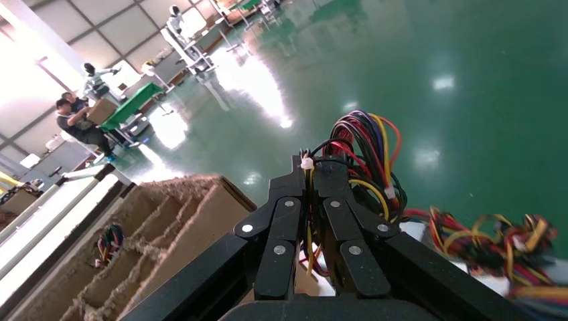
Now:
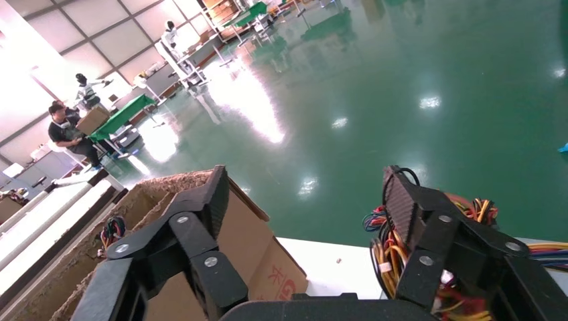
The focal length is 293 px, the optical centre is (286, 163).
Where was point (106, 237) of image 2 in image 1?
[103, 246]
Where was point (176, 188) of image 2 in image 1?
[176, 192]
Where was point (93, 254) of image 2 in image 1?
[92, 262]
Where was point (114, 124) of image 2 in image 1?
[123, 113]
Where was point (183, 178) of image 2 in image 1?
[182, 182]
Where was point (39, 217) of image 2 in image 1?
[49, 212]
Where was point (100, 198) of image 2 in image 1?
[108, 193]
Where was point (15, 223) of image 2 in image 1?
[28, 217]
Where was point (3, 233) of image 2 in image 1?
[17, 227]
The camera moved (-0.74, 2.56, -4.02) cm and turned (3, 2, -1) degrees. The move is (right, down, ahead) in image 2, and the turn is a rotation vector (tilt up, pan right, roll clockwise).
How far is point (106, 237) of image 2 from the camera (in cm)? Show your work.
Match in image 1: (103, 246)
Lens distortion: small
Corrected for the turn = (103, 246) rotated by (-3, -2, 1) degrees = (84, 262)
Disparity in y = 262 - 237 = 25 px
Pixels from centre = 262 - 163 = 99 px
Depth = (focal length * move down - pixels from centre * move ahead) / disparity = (293 * 2.56 - 99 * (-4.02)) / 25 = (750.08 - (-397.98)) / 25 = 1148.06 / 25 = 45.9 cm
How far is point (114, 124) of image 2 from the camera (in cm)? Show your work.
Match in image 1: (123, 113)
Lens distortion: small
Corrected for the turn = (123, 113) rotated by (-3, -2, 1) degrees = (111, 125)
Disparity in x = 111 - 114 = -3 px, too small to triangulate
Depth by eye: about 510.7 cm
